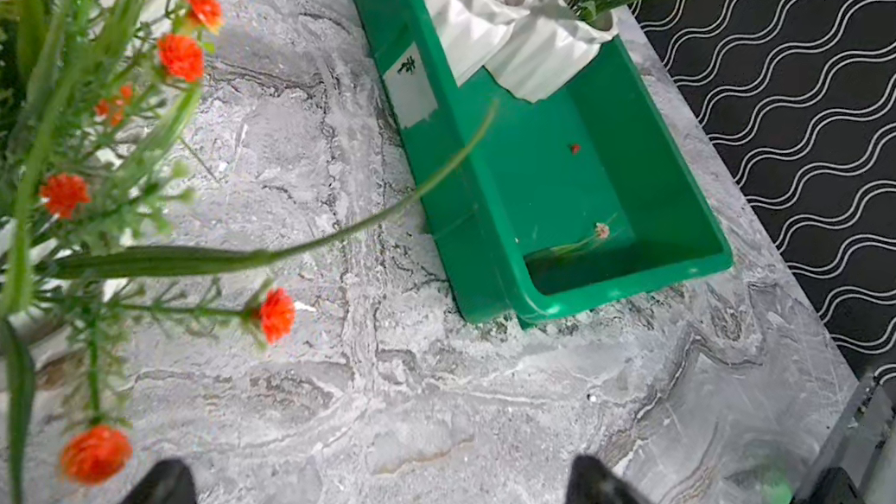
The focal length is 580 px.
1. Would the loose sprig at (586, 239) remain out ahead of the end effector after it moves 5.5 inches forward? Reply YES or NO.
YES
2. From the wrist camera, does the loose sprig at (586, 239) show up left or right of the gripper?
right
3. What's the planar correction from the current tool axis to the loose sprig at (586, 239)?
6.1 inches right / 6.2 inches down
